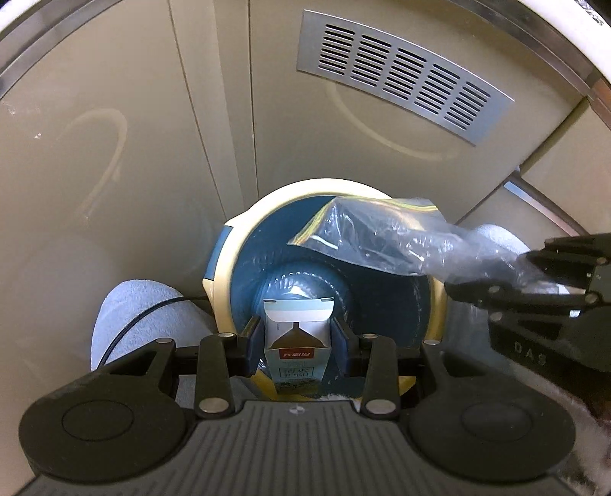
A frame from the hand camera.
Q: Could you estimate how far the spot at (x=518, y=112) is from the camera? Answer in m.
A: 0.198 m.
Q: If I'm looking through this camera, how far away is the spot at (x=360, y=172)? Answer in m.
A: 0.405 m.
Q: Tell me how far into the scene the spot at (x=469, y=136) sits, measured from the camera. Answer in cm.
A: 26.2 cm.
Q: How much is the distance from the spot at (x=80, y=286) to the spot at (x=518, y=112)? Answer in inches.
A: 19.2 in.
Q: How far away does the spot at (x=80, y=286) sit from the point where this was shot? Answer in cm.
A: 22.9 cm.
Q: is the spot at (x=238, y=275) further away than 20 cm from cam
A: Yep.
